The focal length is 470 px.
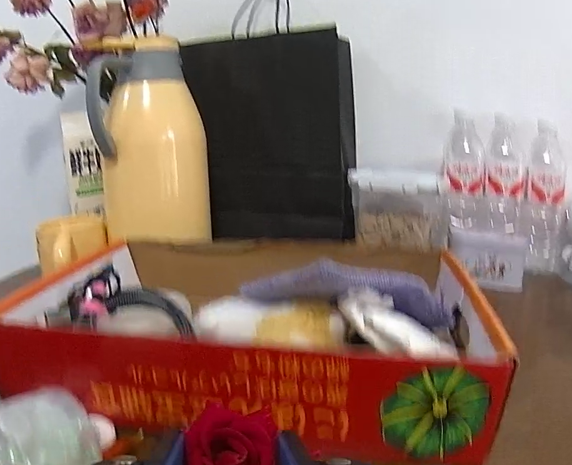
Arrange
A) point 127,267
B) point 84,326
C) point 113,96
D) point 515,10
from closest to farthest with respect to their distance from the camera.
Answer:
point 84,326
point 127,267
point 113,96
point 515,10

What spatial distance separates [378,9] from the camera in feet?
2.167

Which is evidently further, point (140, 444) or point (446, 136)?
point (446, 136)

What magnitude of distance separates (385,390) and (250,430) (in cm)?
11.4

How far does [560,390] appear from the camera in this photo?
0.309 m

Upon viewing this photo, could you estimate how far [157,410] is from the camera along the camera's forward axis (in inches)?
9.70

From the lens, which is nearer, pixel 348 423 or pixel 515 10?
pixel 348 423

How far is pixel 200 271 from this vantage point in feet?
1.541

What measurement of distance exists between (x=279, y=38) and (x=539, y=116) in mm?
394

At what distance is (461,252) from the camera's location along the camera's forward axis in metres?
0.566

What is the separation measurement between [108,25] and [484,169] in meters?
0.559

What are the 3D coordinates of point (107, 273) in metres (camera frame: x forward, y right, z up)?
(0.337, -0.135, -0.029)

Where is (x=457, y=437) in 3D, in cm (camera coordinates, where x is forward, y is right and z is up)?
(22.1, 9.6, -10.4)

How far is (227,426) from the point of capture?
127 millimetres

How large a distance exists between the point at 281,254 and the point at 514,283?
32.0 cm

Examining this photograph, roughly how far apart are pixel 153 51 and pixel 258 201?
0.256 meters

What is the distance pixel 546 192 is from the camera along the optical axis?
58.7cm

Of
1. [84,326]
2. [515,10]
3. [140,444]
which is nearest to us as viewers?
[140,444]

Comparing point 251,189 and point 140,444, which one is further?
point 251,189

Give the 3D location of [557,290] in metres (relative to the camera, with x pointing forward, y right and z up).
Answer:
(0.568, 0.380, -0.060)

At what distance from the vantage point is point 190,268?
1.544ft

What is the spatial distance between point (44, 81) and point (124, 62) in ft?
0.646

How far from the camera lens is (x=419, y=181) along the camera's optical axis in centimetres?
58.1
